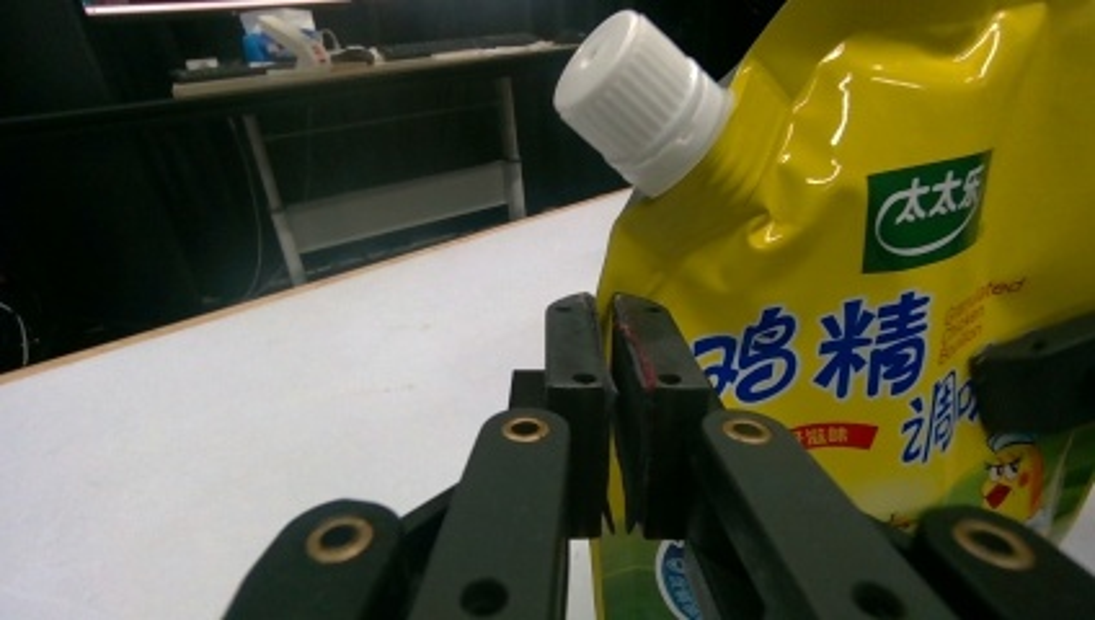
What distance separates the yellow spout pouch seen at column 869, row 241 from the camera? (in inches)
3.9 in
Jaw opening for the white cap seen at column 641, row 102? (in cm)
2.9 cm
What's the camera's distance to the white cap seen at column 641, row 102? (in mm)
92 mm
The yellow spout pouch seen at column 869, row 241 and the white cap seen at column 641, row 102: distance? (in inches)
1.9 in
